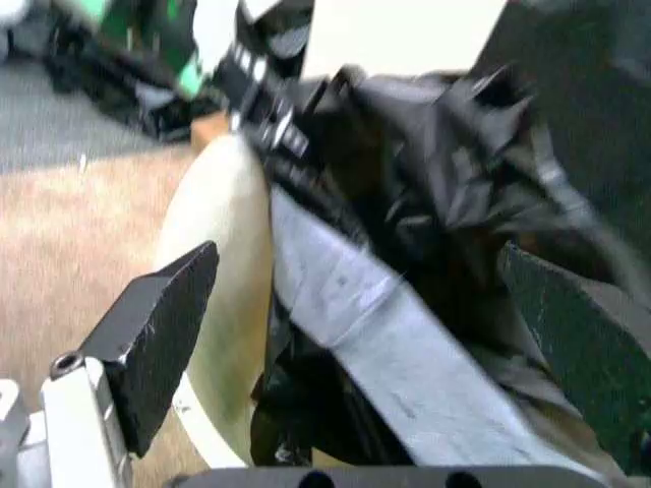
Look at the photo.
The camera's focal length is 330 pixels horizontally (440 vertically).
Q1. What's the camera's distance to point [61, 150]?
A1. It's roughly 25.8 inches from the lens.

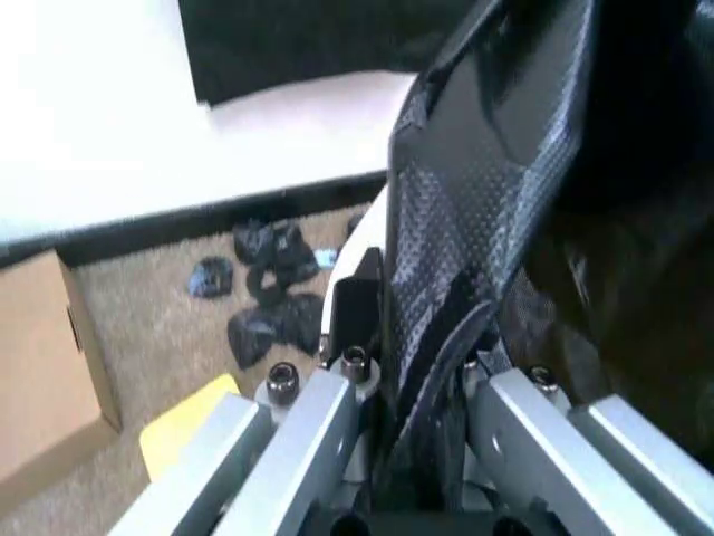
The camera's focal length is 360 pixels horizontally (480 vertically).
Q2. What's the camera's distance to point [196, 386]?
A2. It's roughly 18.1 inches from the lens.

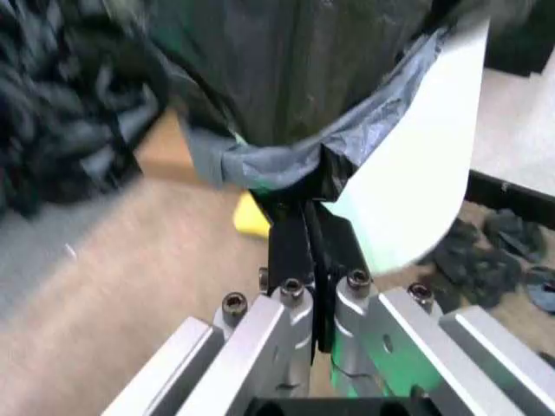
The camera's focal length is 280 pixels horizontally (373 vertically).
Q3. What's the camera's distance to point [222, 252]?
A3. It's roughly 22.0 inches from the lens.

